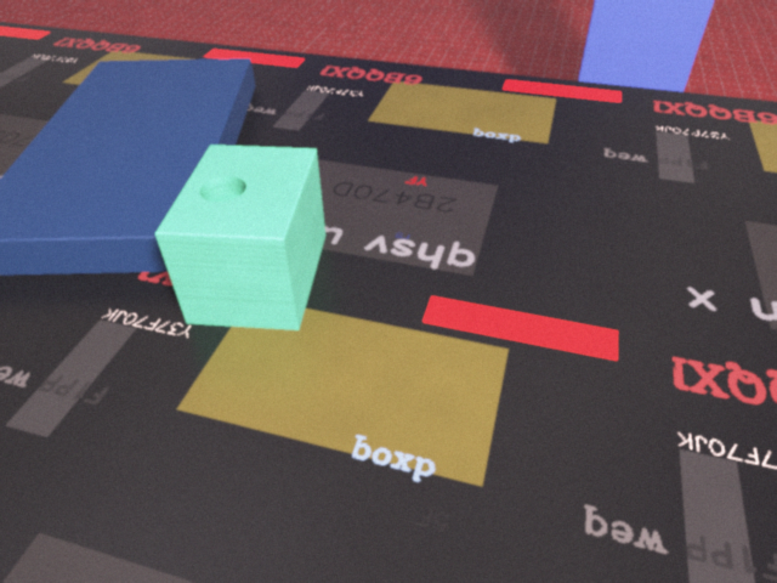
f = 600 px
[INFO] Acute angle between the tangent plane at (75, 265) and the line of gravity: 0°
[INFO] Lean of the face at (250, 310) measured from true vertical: 0°
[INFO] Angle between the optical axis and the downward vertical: 47°
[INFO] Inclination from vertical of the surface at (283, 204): 90°
